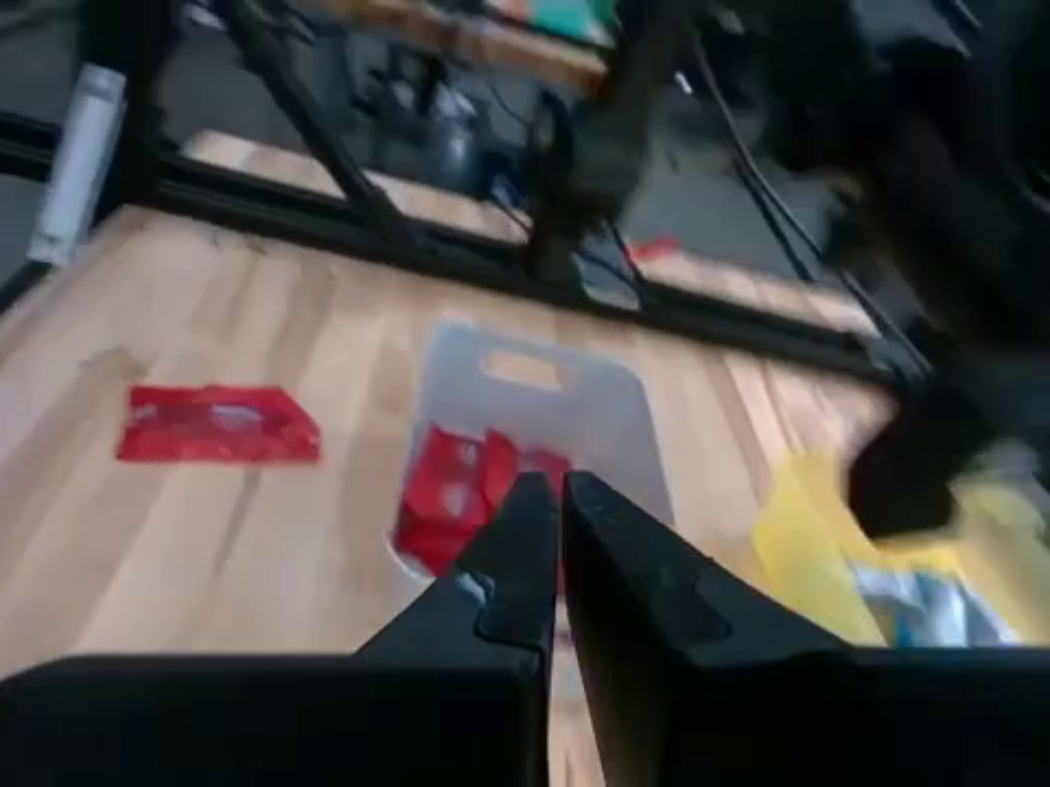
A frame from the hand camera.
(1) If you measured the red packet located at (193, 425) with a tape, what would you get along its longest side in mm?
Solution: 105 millimeters.
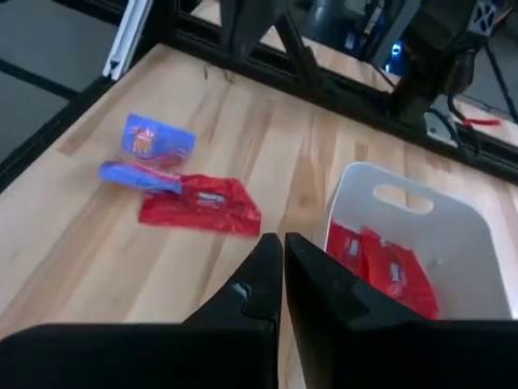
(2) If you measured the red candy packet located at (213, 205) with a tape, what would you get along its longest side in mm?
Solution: 105 millimeters.
